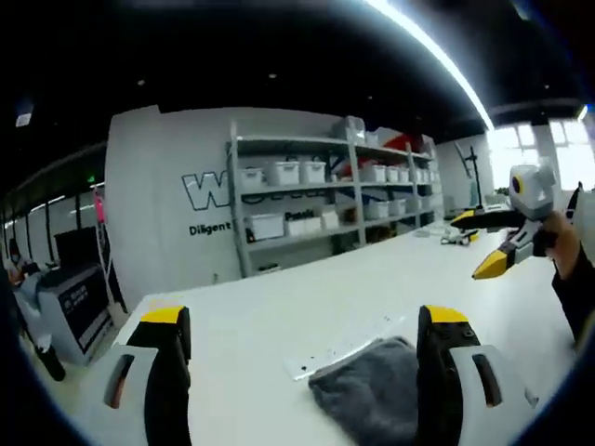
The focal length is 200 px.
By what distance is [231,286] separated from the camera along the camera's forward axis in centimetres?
76.9

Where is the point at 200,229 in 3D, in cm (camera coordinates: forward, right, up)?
(226.6, -126.3, -7.9)

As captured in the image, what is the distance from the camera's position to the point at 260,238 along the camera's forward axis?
226.2 cm

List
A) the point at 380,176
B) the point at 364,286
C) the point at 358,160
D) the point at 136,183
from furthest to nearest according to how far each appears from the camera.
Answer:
1. the point at 358,160
2. the point at 380,176
3. the point at 136,183
4. the point at 364,286

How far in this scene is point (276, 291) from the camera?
0.69m

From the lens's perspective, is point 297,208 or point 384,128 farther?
point 384,128

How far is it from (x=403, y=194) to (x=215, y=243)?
148.15 inches

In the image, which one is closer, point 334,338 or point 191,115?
point 334,338

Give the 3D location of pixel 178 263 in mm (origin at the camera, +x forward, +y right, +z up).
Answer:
(2099, -1521, -509)

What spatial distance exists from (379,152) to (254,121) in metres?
2.06

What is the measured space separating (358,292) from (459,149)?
1808 mm

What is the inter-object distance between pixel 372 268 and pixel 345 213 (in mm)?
2466

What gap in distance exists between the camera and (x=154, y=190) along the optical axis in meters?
1.93

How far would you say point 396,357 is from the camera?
242 millimetres

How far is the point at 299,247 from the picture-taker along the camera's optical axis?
2.87m

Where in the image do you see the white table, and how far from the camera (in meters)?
[279,302], 0.598 meters

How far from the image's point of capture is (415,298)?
18.29 inches

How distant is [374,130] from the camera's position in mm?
3630
